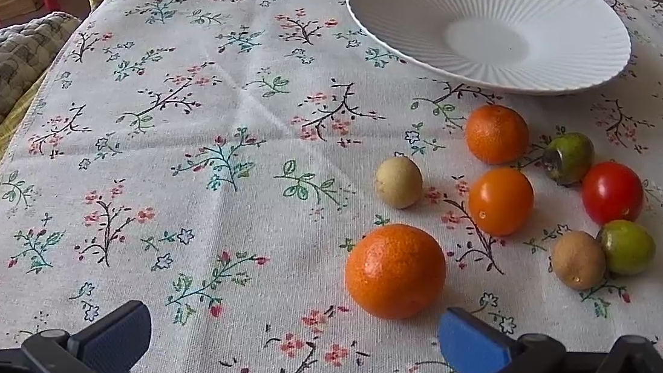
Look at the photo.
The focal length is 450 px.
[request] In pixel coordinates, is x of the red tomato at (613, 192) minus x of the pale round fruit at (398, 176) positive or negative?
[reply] Positive
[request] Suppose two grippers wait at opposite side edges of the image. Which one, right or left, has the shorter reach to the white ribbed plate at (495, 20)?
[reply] Right
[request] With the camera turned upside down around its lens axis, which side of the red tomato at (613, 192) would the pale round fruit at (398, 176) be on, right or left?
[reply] Right
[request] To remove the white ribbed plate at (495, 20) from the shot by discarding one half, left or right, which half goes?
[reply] Right
